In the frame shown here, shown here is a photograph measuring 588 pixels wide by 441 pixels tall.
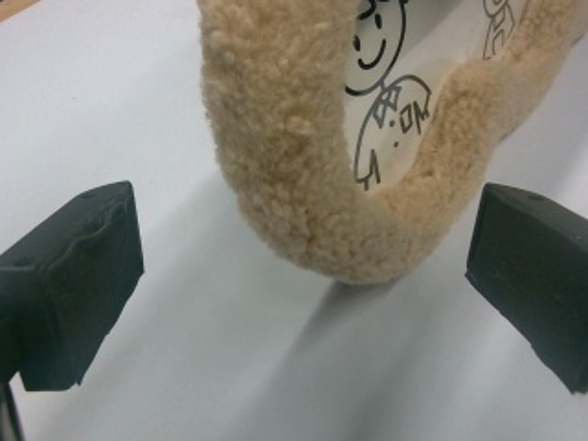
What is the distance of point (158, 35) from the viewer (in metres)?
0.28

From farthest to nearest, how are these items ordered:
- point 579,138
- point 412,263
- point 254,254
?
point 579,138 → point 254,254 → point 412,263

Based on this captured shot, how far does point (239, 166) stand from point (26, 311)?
0.05 metres

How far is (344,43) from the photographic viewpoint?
84 mm

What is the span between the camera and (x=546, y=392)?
0.412 ft

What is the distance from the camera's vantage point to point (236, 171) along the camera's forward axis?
9.3 cm

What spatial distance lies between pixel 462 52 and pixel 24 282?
0.530ft

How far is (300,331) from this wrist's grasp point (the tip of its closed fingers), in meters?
0.06

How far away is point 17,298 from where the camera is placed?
0.06 metres

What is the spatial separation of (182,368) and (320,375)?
0.05m

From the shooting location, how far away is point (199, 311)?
0.498ft

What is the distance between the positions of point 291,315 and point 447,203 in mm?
70

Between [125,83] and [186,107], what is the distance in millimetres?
54

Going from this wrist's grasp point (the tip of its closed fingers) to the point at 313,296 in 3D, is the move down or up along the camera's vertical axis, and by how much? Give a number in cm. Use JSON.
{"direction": "down", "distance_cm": 3.3}

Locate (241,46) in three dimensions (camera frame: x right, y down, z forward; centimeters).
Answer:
(-1.0, -3.5, 7.9)

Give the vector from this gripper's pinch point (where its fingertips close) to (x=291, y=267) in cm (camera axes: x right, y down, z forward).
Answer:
(-0.2, 2.3, 5.1)

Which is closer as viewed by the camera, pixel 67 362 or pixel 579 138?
pixel 67 362

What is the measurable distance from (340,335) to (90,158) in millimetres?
160

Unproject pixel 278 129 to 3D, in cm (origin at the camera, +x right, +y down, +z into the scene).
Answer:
(-0.3, -1.8, 8.1)

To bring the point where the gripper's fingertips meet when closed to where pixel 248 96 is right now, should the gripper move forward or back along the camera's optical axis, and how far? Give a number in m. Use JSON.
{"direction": "back", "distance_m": 0.027}

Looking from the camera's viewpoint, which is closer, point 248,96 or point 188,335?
point 248,96

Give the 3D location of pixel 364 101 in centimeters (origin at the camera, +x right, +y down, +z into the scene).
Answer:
(2.2, -3.7, 12.5)

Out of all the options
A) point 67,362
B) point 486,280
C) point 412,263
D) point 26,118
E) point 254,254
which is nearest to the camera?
point 67,362

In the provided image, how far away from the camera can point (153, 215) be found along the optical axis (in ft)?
0.60

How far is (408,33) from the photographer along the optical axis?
129mm

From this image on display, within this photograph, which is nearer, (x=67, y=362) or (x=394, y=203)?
(x=67, y=362)

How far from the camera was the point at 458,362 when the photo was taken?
0.13 meters
